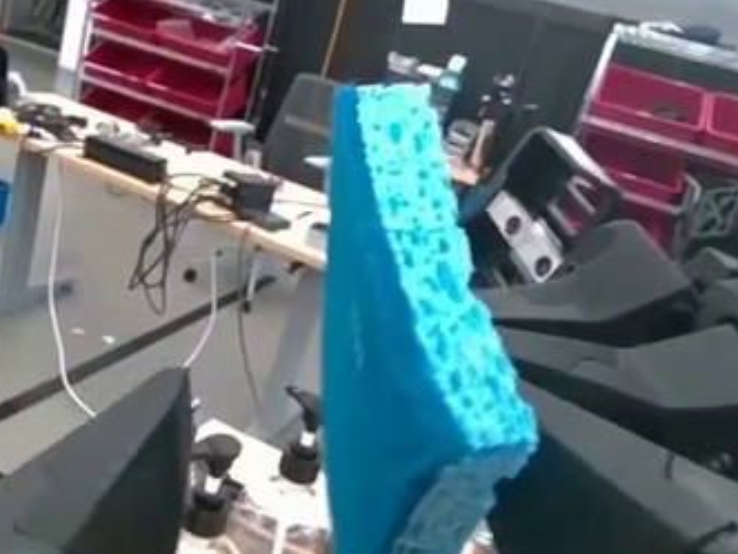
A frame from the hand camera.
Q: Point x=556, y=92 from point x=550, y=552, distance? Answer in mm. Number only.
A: 4880
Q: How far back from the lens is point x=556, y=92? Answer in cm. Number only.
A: 468.4
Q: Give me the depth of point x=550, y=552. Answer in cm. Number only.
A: 8.5
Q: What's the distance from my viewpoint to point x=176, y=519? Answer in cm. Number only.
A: 9.3
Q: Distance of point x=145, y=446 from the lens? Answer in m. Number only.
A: 0.076
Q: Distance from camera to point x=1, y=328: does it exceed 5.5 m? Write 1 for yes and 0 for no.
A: 0
